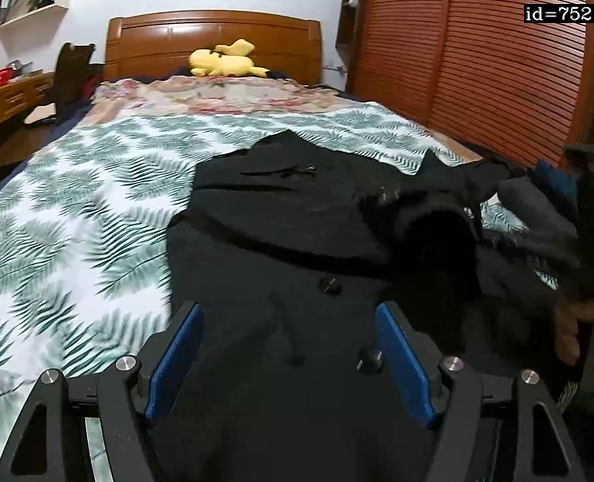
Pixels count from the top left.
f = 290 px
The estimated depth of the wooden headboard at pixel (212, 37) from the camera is 1416 millimetres.
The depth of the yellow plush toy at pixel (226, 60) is 1386 millimetres.
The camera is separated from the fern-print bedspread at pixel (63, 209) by 345 millimetres.
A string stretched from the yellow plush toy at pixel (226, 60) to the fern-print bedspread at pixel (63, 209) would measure 1434 millimetres.
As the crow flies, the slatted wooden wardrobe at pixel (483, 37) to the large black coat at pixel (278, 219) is 1086 millimetres.
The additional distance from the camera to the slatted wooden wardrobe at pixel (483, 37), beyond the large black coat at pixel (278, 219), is 325 millimetres.
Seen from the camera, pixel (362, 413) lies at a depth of 170 millimetres.
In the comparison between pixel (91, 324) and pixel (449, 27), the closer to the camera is pixel (91, 324).
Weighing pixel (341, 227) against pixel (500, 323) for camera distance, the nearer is pixel (500, 323).
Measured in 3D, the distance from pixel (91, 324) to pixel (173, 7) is 1979 millimetres.
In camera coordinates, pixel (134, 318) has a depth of 227 millimetres.
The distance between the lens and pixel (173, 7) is 1260 millimetres.
